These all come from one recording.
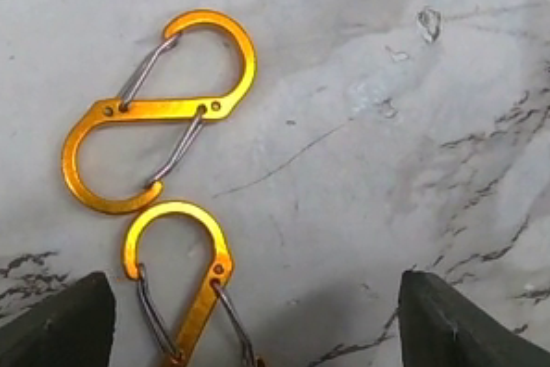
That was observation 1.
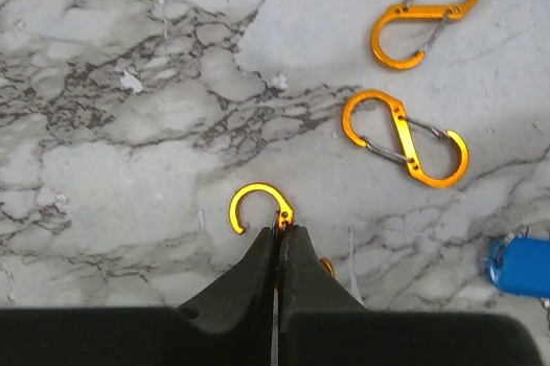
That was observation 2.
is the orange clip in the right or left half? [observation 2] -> right
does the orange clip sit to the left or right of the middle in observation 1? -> left
